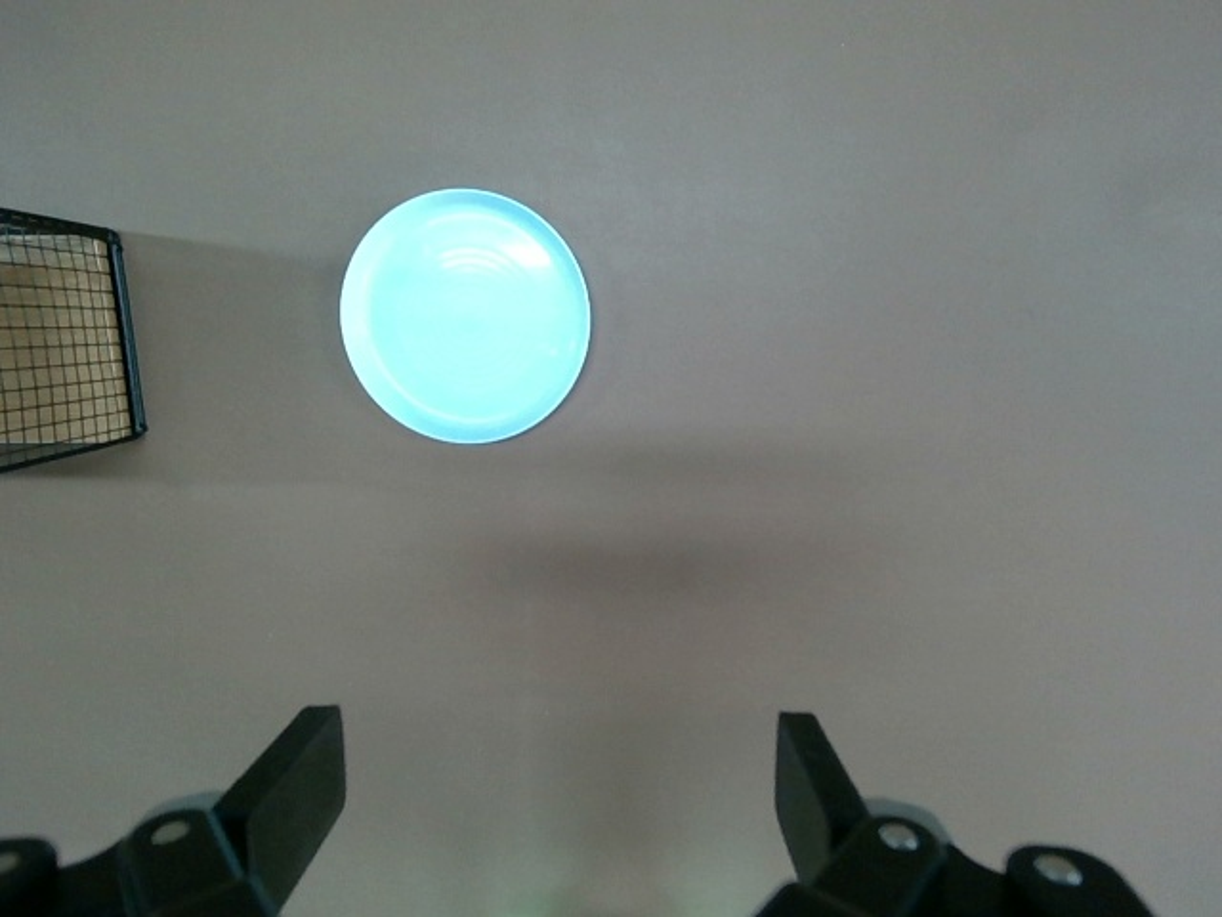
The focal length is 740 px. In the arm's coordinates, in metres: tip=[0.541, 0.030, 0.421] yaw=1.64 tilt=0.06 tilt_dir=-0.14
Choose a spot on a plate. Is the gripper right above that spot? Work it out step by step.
Plate: at (464, 300)
Going straight down, the gripper lands at: (603, 445)
Error right in the image ≈ -0.104 m
Error up in the image ≈ 0.111 m
Image right, in the arm's axes = (cos(yaw), sin(yaw)) = (cos(1.64), sin(1.64)) = (-0.069, 0.998)
Image up, in the arm's axes = (-sin(yaw), cos(yaw)) = (-0.998, -0.069)
Move = error right × image right + error up × image up = -0.104 × (-0.069, 0.998) + 0.111 × (-0.998, -0.069) = (-0.104, -0.111) m
Goal = tip + move = (0.541, 0.030) + (-0.104, -0.111) = (0.437, -0.081) m
Length of the move = √((-0.104)² + (-0.111)²) = 0.152 m
Lined up (within 0.02 m)? 0.152 ≥ 0.02, so no
